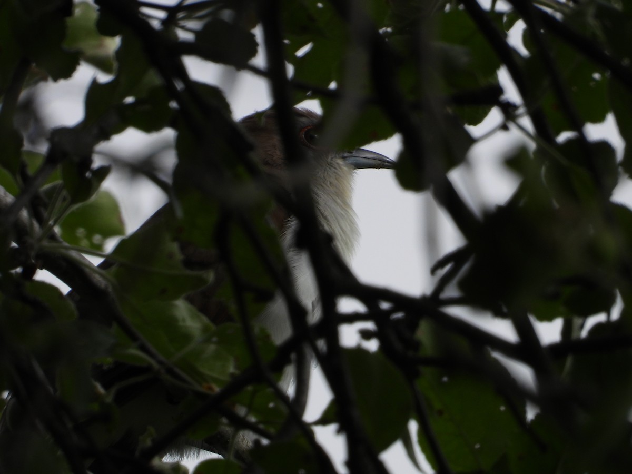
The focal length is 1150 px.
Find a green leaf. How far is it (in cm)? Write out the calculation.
Location: (178, 338)
Opposite edges: (119, 298), (230, 374)
Size in the image = √((230 - 119)² + (374 - 298)²) = 135 px
Actual size ≈ 5.8 cm
Depth = focal length × actual size / size in the image = 1150 × 5.8 / 135 = 49.4 cm
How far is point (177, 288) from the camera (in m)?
0.497
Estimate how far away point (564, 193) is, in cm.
43.4
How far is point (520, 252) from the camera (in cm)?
39.4
